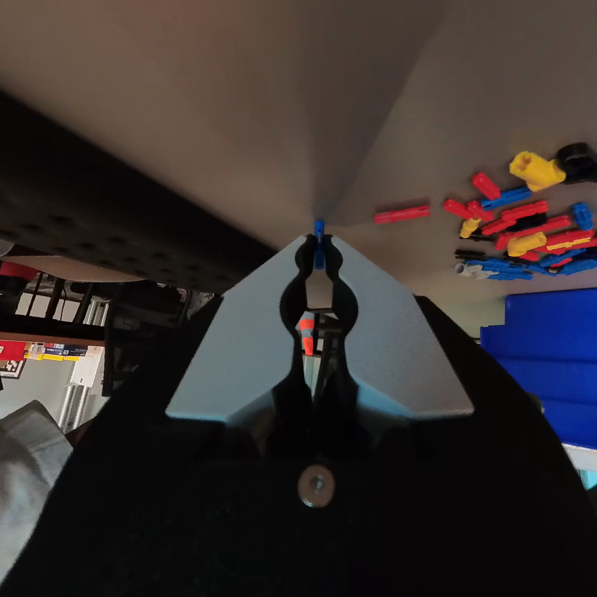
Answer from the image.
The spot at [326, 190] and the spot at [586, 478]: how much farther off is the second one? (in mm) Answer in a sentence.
Subtracting the depth of the spot at [326, 190] from that of the spot at [586, 478] gives 1904 mm.
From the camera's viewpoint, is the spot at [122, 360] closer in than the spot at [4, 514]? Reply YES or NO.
NO
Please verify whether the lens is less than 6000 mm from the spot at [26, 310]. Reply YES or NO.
YES
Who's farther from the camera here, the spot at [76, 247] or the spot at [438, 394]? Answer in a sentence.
Of the spot at [76, 247] and the spot at [438, 394], the one sitting further away is the spot at [76, 247].
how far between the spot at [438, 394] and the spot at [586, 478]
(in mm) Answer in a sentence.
The actual distance between the spot at [438, 394] and the spot at [586, 478] is close to 2941 mm.
